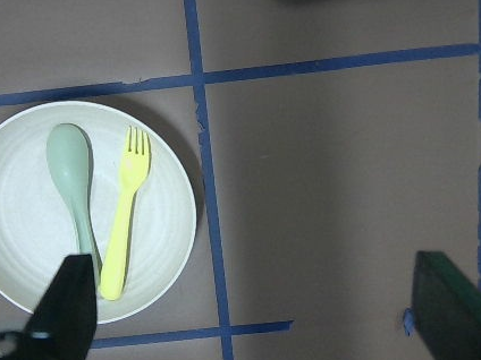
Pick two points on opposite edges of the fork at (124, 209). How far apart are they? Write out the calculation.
Real size ≈ 15.4 cm
Edge pixels: (105, 298), (142, 130)
Apparent size = √((142 − 105)² + (298 − 130)²) = 172 px
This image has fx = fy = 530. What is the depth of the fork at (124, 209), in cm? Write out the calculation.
Distance from the camera = focal length × real size ÷ apparent size = 530 × 15.4 ÷ 172 = 47.5 cm
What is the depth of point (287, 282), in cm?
48.2
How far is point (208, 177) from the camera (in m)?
0.462
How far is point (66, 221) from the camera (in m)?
0.470
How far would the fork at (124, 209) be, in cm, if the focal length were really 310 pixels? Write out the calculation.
Distance from the camera = focal length × real size ÷ apparent size = 310 × 15.4 ÷ 172 = 27.8 cm
